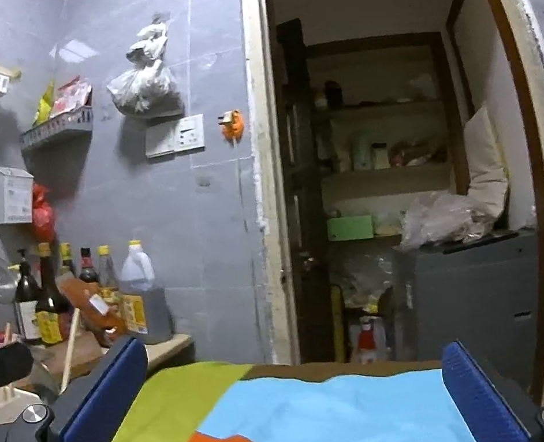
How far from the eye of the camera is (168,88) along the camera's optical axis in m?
0.813

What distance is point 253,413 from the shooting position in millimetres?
405

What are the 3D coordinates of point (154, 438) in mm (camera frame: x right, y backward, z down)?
(-148, -360, 264)

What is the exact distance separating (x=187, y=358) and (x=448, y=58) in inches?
80.86

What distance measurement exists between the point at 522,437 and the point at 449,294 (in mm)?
1117

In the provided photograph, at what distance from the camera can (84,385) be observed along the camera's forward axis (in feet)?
0.260

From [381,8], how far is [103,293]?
6.888 ft

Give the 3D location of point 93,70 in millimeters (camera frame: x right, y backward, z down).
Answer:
(-576, -966, -485)

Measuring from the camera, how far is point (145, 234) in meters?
0.898

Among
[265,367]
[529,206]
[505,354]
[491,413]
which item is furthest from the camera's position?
[529,206]

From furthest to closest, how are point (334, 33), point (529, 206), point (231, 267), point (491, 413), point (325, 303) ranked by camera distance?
point (334, 33), point (325, 303), point (529, 206), point (231, 267), point (491, 413)

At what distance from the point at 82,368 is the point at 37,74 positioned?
3.330 feet

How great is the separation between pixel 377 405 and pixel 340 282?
1658mm

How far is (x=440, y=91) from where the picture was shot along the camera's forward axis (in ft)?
5.976

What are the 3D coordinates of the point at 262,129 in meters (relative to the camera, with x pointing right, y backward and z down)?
(-0.024, -0.831, -0.219)

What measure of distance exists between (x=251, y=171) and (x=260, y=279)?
9.91 inches

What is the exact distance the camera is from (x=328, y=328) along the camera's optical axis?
64.58 inches

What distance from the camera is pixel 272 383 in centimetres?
48.6

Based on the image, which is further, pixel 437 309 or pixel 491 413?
pixel 437 309

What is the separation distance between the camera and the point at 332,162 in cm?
203.2

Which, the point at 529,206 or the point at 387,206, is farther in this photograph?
the point at 387,206

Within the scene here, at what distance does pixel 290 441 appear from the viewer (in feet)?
1.142

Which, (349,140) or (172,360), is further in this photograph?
(349,140)
